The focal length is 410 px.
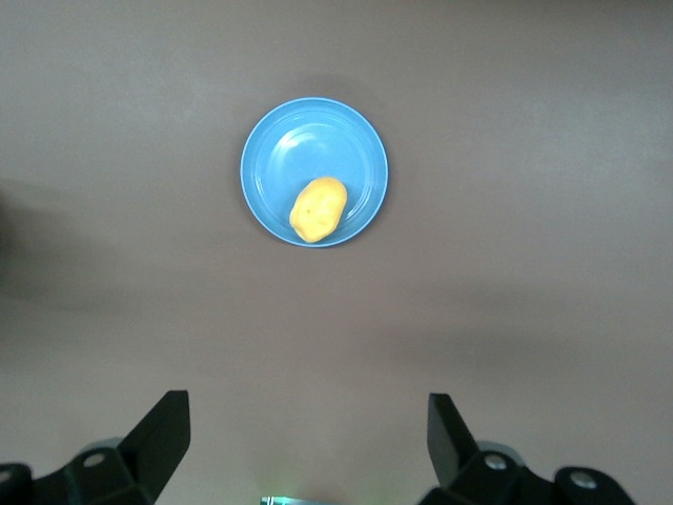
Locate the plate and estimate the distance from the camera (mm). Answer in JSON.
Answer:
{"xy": [271, 146], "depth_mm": 559}

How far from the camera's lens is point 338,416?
0.65 m

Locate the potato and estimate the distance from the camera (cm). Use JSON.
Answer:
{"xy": [317, 208], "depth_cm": 53.1}

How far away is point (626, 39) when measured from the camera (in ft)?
1.77

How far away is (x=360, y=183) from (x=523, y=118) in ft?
0.80

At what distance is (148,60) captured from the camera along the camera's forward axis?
0.55 m

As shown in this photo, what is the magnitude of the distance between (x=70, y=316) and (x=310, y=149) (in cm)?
44.5

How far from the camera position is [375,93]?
0.55 m

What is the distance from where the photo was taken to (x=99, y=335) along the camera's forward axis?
2.046 ft

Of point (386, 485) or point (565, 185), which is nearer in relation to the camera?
point (565, 185)

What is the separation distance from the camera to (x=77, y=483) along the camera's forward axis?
0.10m

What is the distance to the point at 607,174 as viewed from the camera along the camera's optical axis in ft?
1.89

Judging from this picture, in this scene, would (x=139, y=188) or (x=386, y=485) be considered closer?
(x=139, y=188)

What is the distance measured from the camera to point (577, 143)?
56.7 cm

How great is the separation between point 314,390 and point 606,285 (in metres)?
0.47

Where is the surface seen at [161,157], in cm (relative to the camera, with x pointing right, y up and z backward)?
(-25.1, 13.7, -57.2)

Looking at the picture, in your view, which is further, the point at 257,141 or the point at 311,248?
the point at 311,248

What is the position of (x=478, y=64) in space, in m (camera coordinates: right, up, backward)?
(0.189, 0.256, -0.547)

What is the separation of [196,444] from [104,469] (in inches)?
25.19
